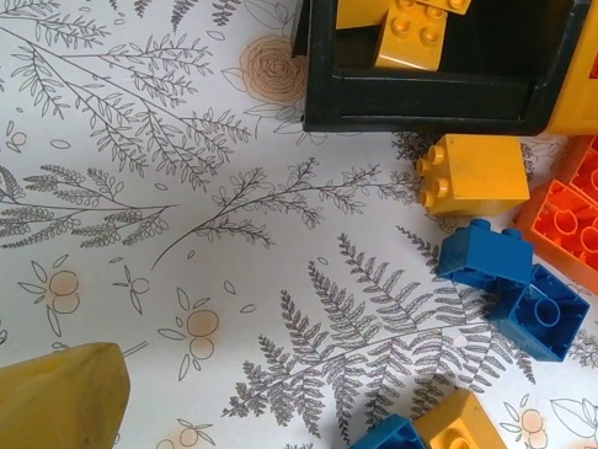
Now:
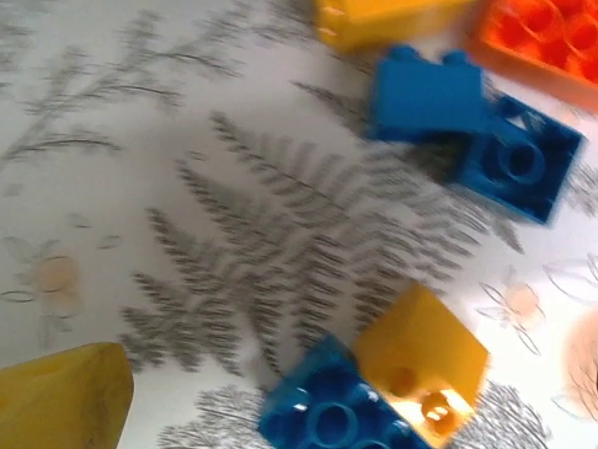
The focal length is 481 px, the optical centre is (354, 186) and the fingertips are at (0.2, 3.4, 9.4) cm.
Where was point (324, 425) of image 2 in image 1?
out of view
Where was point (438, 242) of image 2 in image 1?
[478, 363]
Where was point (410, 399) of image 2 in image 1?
out of view
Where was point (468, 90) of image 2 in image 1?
[523, 255]
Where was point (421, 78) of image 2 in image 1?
[494, 240]
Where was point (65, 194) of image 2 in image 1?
[225, 266]
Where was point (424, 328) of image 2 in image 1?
[471, 419]
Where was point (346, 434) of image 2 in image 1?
out of view
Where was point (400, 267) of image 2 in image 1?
[449, 376]
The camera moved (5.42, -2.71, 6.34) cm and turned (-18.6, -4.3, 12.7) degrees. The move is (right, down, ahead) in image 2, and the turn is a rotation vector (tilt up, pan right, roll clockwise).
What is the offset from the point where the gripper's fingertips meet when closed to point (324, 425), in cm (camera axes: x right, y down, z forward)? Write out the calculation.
Match in image 1: out of view, so can't triangulate
Estimated depth ~ 13.9 cm
Right of the camera = (x - centre x) * depth / focal length = (324 - 354) * 13.9 / 481 = -0.9 cm
Down from the camera = (y - centre y) * depth / focal length = (425 - 186) * 13.9 / 481 = 6.9 cm
From the fingertips = (right, down, depth) - fingertips = (-0.9, 6.9, 13.9) - (0.2, 3.4, 9.4) = (-1.1, 3.5, 4.5) cm
If I closed now, would that point be between the fingertips? no
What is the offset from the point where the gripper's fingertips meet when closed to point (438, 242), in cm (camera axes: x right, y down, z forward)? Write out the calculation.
Match in image 1: (478, 363)
Lens distortion: small
With the camera's turn undone = (478, 363) rotated by (18.6, 4.3, -12.7) degrees = (528, 169)
Shift in x = 528 - 438 = 90 px
Pixels from centre = 528 - 354 = 174 px
Depth = (focal length * move right - pixels from centre * move ahead) / shift = (481 * 5.42 - 174 * 6.34) / 90 = (2607.02 - 1103.16) / 90 = 1503.86 / 90 = 16.7 cm
Right of the camera = (x - centre x) * depth / focal length = (438 - 354) * 16.7 / 481 = 2.9 cm
Down from the camera = (y - centre y) * depth / focal length = (242 - 186) * 16.7 / 481 = 1.9 cm
From the fingertips = (right, down, depth) - fingertips = (2.9, 1.9, 16.7) - (0.2, 3.4, 9.4) = (2.7, -1.5, 7.3) cm
If I closed now, would that point be between the fingertips? no
